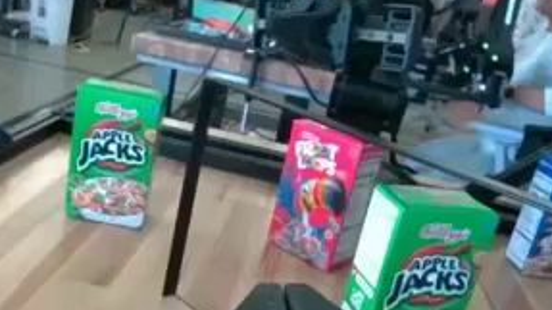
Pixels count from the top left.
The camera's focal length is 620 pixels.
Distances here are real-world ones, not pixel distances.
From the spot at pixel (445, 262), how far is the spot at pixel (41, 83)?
It's about 437.8 cm.

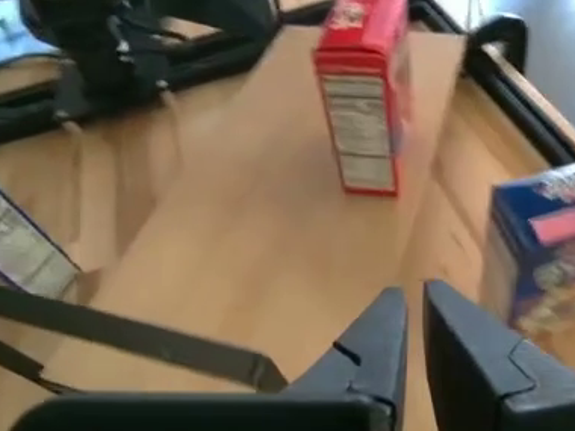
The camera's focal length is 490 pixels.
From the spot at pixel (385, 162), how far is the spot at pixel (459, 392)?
It's about 26.4 cm.

